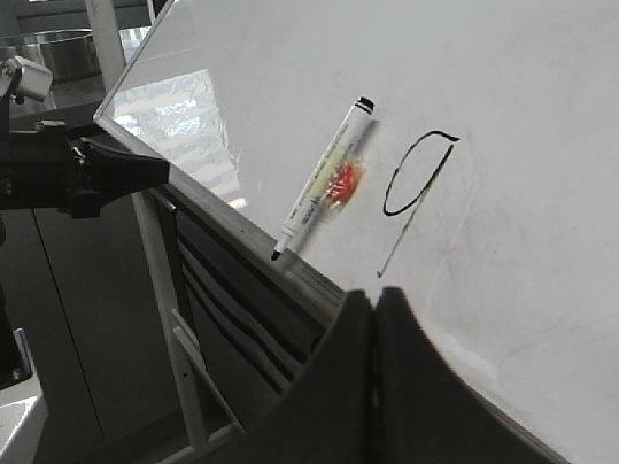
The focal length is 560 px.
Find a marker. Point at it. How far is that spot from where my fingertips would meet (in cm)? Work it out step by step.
Where the fingertips would meet: pixel (375, 329), depth ≈ 11.7 cm
Marker: pixel (353, 128), depth ≈ 42.8 cm
Forward = object depth − fingertip depth = 42.8 − 11.7 = 31.1 cm
Right of the fingertips ≈ -1.5 cm
Down from the fingertips ≈ -6.9 cm
Straight-line distance = √(forward² + right² + down²) = √(31.1² + (-1.5)² + (-6.9)²) = 31.9 cm
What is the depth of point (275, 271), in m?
0.429
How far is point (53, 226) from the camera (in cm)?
104.6
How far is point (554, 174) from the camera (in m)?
0.314
